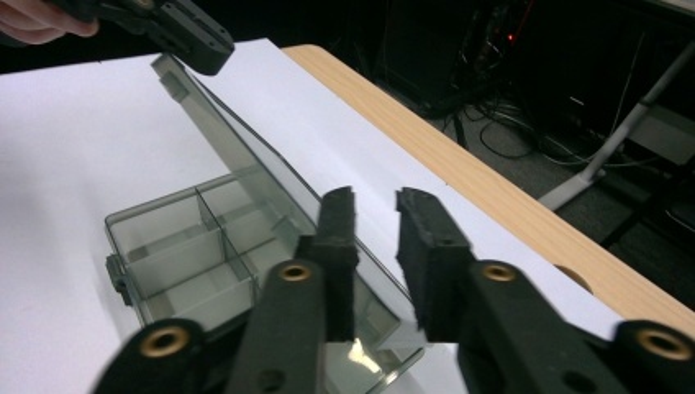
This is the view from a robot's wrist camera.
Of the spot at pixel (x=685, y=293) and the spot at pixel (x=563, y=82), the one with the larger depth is the spot at pixel (x=563, y=82).
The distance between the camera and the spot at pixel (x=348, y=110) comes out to 0.47 m.
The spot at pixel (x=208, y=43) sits 0.20 m from the camera.
